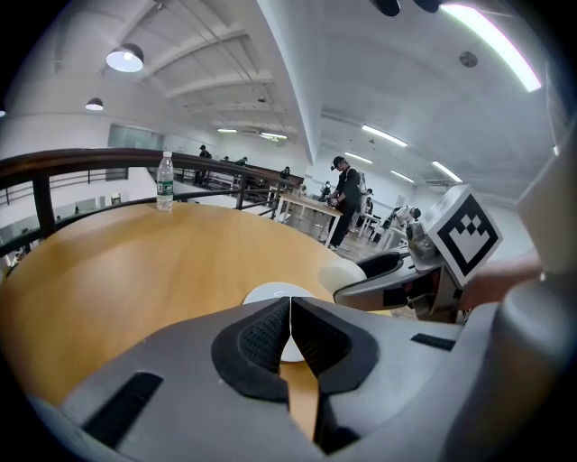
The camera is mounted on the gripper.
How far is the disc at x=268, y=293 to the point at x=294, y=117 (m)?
2.872 meters
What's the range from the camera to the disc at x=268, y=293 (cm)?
24.5 centimeters
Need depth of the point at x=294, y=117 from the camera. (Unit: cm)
209.1 centimeters
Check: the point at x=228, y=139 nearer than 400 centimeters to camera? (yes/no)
no
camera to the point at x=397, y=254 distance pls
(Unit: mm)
164 millimeters
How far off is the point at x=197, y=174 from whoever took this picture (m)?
4.443 meters
